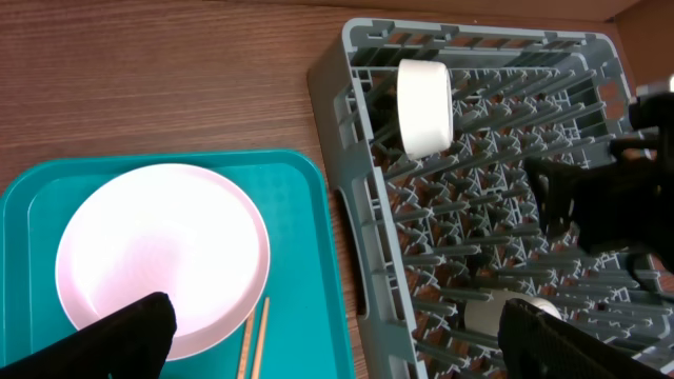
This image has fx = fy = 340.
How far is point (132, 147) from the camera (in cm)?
35.2
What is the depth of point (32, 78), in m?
0.332
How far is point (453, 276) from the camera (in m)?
0.445
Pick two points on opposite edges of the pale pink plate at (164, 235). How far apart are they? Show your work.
Actual size ≈ 18.5 cm
Edge pixels: (68, 224), (263, 289)
Size in the image = √((263 - 68)² + (289 - 224)²) = 206 px
